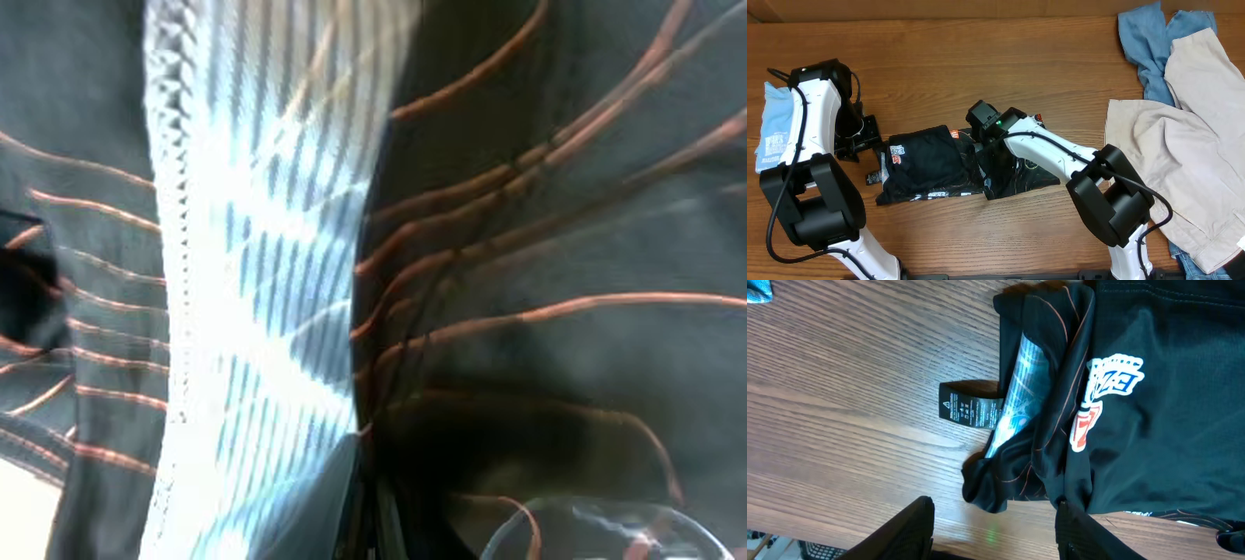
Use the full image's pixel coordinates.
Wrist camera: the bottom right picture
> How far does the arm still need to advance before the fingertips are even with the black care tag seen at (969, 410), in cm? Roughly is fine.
9 cm
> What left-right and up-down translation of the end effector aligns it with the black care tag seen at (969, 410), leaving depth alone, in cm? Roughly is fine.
left by 2 cm; up by 0 cm
